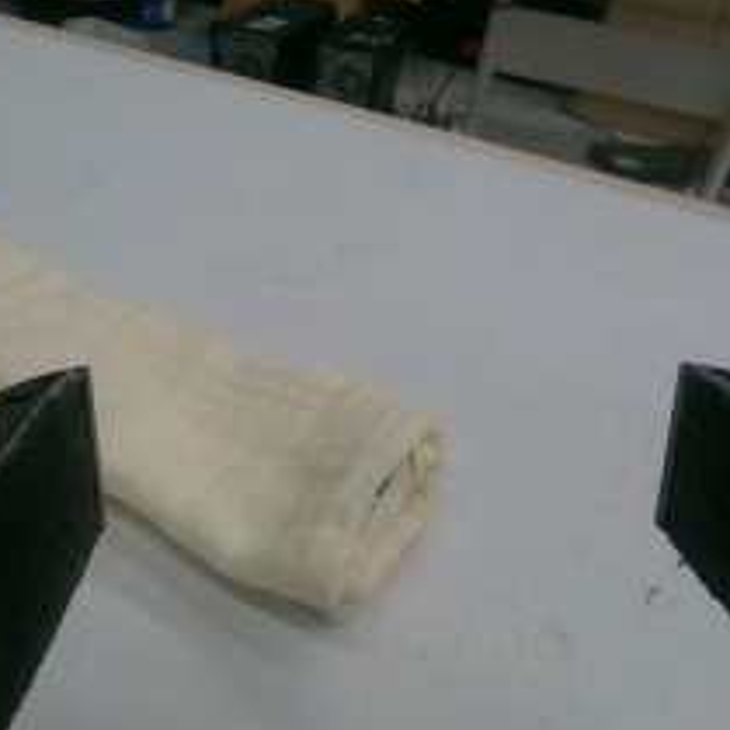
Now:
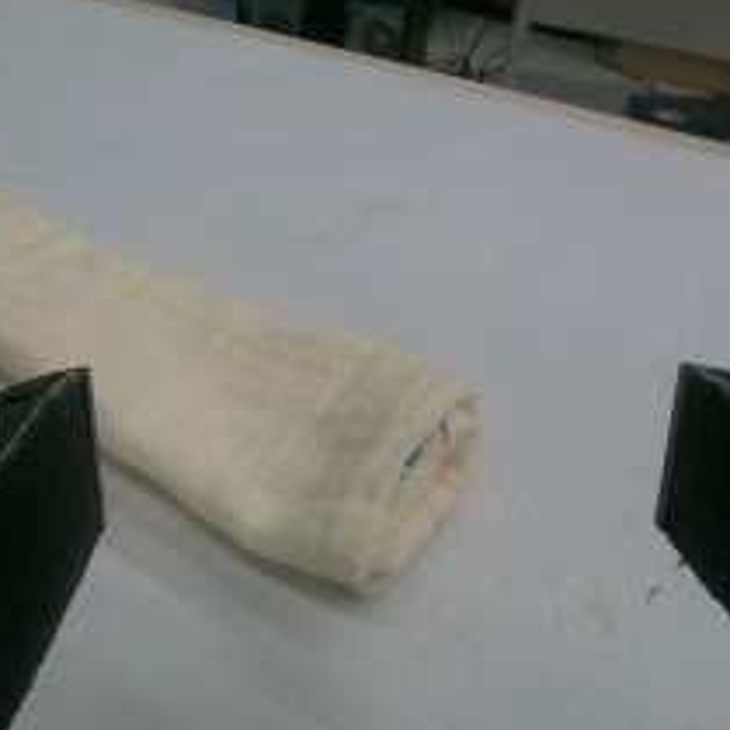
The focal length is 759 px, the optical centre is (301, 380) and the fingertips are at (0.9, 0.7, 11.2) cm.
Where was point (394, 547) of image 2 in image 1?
[364, 573]
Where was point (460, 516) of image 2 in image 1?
[426, 543]
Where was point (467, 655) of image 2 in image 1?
[433, 675]
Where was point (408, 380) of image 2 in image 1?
[378, 414]
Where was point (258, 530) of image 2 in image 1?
[235, 556]
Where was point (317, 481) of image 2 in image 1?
[291, 509]
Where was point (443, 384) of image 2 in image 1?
[411, 417]
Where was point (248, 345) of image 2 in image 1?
[225, 380]
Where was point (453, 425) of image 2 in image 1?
[420, 457]
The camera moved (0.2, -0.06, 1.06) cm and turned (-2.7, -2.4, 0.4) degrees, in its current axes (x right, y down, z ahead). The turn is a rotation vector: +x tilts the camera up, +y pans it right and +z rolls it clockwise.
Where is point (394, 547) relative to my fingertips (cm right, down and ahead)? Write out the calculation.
Match in image 1: (364, 573)
Lens distortion: small
With the camera's turn undone = (364, 573) rotated by (2.7, 2.4, -0.4) degrees = (397, 536)
Disparity in y = 536 - 547 = -11 px
Pixels from centre = 536 - 380 = 156 px
Depth = (focal length * move down - pixels from centre * move ahead) / disparity = (759 * (-0.06) - 156 * 1.06) / (-11) = (-45.54 - 165.36) / (-11) = -210.9 / (-11) = 19.2 cm
Right of the camera = (x - centre x) * depth / focal length = (394 - 301) * 19.2 / 759 = 2.4 cm
Down from the camera = (y - centre y) * depth / focal length = (547 - 380) * 19.2 / 759 = 4.2 cm
From the fingertips = (right, down, depth) - fingertips = (2.4, 4.2, 19.2) - (0.9, 0.7, 11.2) = (1.5, 3.5, 8.0) cm
Between the fingers? no
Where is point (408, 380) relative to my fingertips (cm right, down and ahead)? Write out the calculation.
Match in image 1: (378, 414)
Lens distortion: small
With the camera's turn undone = (378, 414) rotated by (2.7, 2.4, -0.4) degrees = (410, 378)
Disparity in x = 410 - 408 = 2 px, too small to triangulate
Estimated depth ≈ 20.2 cm
Right of the camera = (x - centre x) * depth / focal length = (408 - 301) * 20.2 / 759 = 2.8 cm
Down from the camera = (y - centre y) * depth / focal length = (380 - 380) * 20.2 / 759 = 0.0 cm
From the fingertips = (right, down, depth) - fingertips = (2.8, 0.0, 20.2) - (0.9, 0.7, 11.2) = (1.9, -0.7, 9.0) cm
Between the fingers? no
